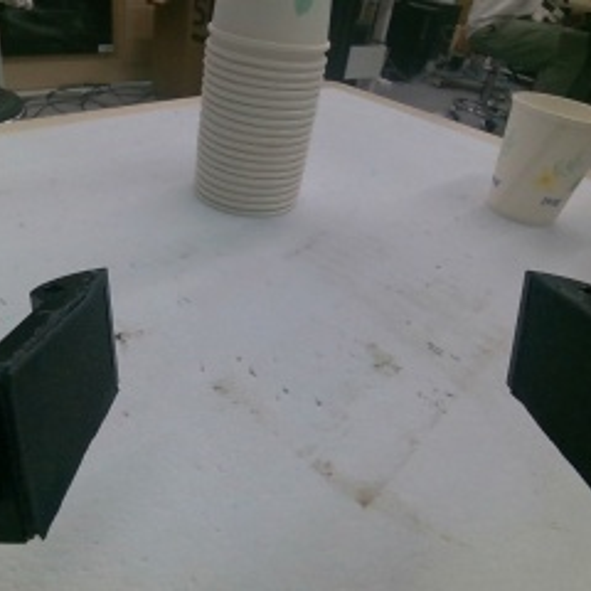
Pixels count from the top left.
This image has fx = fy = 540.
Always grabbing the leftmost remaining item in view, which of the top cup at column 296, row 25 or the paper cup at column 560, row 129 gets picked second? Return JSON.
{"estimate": "the paper cup"}
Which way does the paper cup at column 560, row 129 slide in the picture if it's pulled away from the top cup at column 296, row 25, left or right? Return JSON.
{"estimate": "right"}
